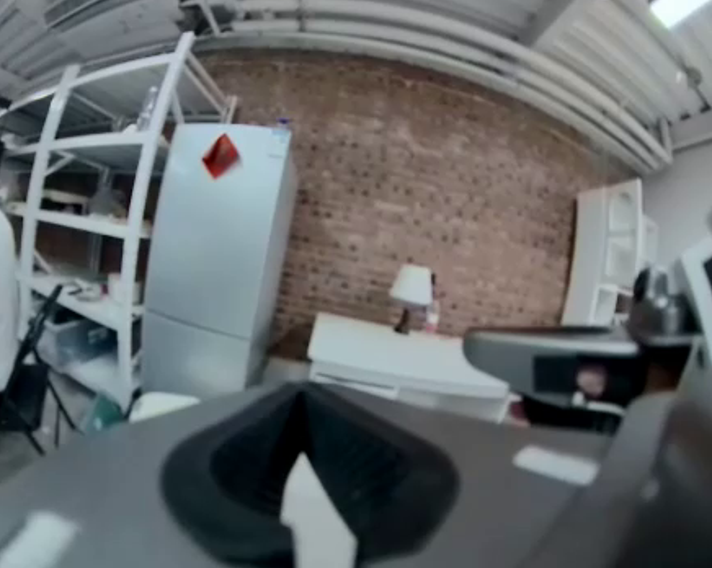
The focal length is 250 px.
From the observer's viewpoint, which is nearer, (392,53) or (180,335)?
(180,335)

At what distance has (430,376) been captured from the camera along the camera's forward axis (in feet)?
2.802

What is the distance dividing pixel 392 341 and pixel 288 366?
0.727 metres

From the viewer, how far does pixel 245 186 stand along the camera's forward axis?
2.609ft

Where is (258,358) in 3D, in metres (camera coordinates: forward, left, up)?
(1.195, 0.493, -0.400)

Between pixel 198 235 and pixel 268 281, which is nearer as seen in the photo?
pixel 198 235

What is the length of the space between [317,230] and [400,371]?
932 millimetres

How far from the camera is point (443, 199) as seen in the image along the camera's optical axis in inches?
59.24

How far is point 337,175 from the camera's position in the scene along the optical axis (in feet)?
4.606

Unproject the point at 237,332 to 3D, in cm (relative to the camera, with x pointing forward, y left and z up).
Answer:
(85.9, 44.4, -19.4)

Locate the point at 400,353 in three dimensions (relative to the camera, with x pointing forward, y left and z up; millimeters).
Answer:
(1023, -188, -285)

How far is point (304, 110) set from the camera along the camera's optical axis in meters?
1.324

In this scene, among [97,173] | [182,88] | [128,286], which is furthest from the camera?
[97,173]

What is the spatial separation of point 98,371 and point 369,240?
173.3 centimetres

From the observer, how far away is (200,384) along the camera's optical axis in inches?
34.06

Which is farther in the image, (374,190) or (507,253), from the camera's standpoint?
(507,253)

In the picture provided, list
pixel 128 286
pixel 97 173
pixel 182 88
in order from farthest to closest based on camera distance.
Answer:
pixel 97 173 → pixel 182 88 → pixel 128 286

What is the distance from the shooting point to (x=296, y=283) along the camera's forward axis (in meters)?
1.451

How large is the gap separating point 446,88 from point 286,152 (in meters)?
1.407

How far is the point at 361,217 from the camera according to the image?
1.453 metres

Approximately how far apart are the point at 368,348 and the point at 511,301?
1231 millimetres

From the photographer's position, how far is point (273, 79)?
4.150 ft

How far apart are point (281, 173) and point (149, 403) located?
989mm
